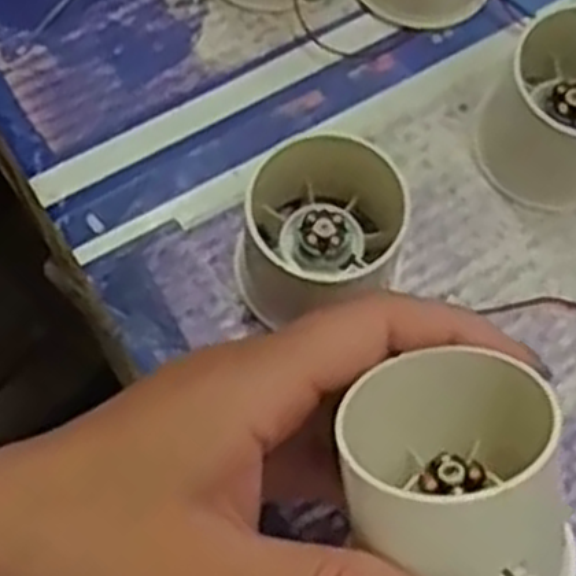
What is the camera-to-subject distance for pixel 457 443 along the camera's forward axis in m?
0.26

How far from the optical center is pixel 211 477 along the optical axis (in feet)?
0.81

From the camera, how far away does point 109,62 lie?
39.8cm

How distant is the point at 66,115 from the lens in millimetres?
390

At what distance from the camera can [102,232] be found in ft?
1.23

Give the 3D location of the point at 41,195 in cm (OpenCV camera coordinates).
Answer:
(-8.7, -3.3, 37.8)

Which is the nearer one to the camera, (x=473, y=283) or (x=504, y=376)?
(x=504, y=376)

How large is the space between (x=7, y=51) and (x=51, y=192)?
0.201 feet

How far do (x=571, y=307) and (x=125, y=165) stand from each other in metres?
0.17

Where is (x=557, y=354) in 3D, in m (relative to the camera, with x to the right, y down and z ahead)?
(0.093, 0.023, 0.368)

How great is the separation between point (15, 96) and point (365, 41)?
132 millimetres

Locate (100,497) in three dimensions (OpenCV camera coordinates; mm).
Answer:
(-44, 49, 248)

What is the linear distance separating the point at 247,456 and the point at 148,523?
0.03 metres

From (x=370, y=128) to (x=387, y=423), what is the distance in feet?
0.54

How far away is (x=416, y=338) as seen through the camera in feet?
0.86

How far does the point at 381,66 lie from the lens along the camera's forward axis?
15.82 inches

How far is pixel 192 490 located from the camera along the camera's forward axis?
0.804 feet

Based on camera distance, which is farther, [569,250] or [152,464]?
[569,250]

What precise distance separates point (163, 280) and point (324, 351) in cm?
12.6

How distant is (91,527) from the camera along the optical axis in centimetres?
24.8

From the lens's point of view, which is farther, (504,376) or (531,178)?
(531,178)
